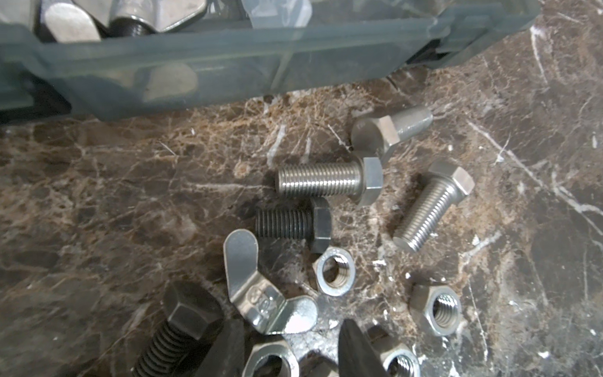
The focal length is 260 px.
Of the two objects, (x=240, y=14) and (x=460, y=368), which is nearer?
(x=240, y=14)

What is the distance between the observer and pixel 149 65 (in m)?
0.076

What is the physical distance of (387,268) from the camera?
148 millimetres

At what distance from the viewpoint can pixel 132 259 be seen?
106 mm

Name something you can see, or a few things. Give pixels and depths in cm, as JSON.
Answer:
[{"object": "shiny silver loose wing nut", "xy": [263, 285], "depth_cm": 10.8}, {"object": "black hex-head screw", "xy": [179, 339], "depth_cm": 9.4}]

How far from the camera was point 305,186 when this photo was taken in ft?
0.405

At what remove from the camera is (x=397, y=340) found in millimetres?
135

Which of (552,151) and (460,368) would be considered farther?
(552,151)

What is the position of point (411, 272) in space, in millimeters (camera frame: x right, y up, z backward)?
(63, -45, -154)

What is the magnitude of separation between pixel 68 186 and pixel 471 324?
0.724 ft

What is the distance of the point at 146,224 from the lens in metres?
0.109

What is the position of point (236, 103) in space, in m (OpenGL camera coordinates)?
(-0.033, 0.040, -0.132)

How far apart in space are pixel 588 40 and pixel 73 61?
404 mm

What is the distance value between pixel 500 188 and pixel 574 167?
0.307ft

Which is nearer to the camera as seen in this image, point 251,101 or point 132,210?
point 132,210

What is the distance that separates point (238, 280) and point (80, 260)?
0.204 feet

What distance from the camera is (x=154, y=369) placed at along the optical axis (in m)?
0.092

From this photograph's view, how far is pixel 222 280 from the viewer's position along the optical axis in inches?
4.62
